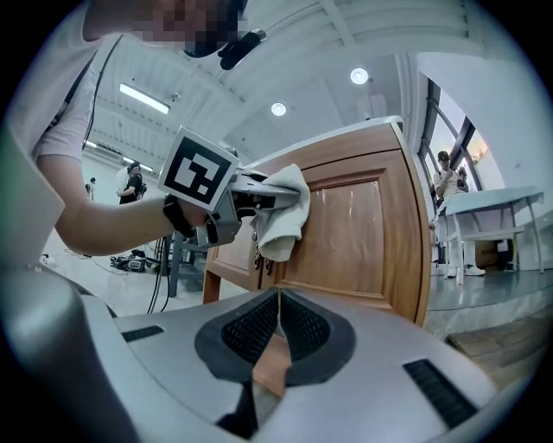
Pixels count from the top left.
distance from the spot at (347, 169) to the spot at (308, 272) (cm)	20.3
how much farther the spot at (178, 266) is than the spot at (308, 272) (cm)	68.8
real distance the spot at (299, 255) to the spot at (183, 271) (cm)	128.4
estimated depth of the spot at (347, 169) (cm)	21.7
